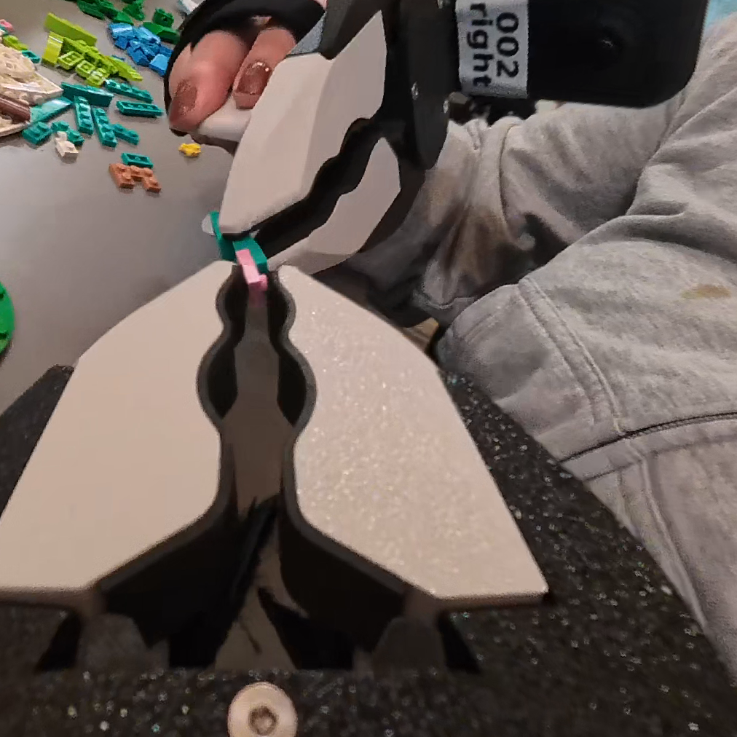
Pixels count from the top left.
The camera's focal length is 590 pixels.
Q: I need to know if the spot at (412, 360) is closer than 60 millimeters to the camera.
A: no
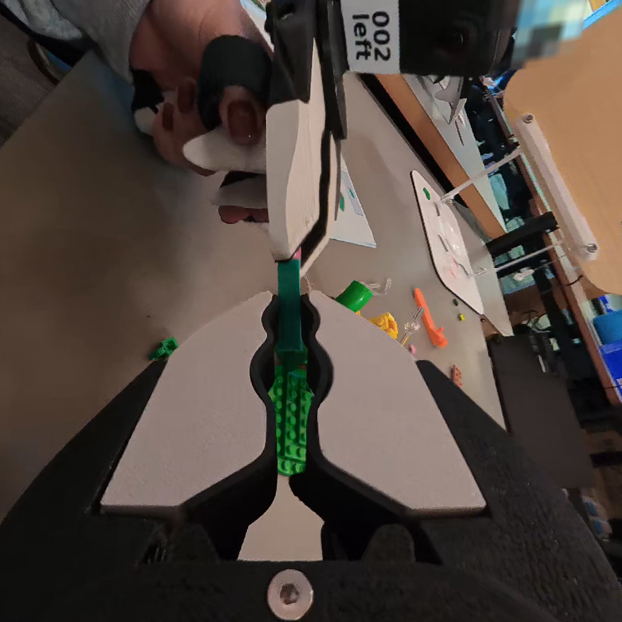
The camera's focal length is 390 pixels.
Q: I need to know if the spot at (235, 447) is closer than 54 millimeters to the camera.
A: no
